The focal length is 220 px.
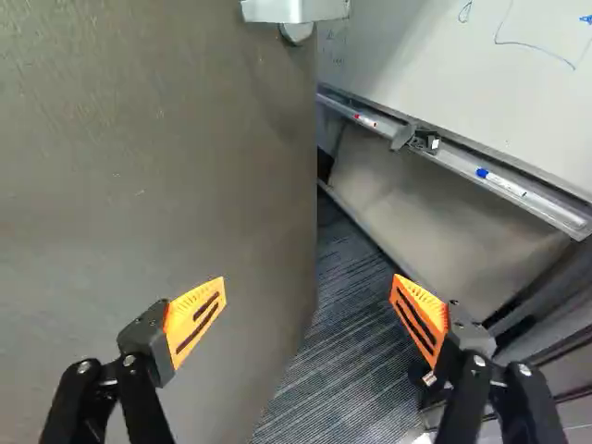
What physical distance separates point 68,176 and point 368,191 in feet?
4.131

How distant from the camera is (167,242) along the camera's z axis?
22.7 centimetres

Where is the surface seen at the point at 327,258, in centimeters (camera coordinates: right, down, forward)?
(13.0, 15.6, 123.7)

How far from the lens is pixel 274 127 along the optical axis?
0.326 m

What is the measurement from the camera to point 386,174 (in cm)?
112.9

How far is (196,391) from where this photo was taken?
35.4 centimetres

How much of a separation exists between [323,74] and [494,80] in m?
0.790

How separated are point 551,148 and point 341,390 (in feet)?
3.099

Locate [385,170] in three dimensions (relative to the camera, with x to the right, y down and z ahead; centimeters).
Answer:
(41.3, -30.8, 112.8)

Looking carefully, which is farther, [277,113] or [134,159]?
[277,113]

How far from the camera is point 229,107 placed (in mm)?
244

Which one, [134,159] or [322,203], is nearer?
[134,159]

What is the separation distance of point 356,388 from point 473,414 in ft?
2.996

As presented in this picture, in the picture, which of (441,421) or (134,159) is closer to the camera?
(441,421)

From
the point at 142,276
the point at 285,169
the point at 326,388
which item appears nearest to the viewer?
the point at 142,276

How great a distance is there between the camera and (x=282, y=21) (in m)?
0.209

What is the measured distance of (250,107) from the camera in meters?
0.271

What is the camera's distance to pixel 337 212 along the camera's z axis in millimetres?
1501

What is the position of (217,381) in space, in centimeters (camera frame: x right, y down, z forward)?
(-16.1, 28.0, 40.5)

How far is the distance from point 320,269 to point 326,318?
0.868 feet

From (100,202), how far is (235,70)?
0.184 metres

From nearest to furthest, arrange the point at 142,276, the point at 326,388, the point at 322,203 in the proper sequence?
1. the point at 142,276
2. the point at 326,388
3. the point at 322,203

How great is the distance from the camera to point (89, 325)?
7.13 inches
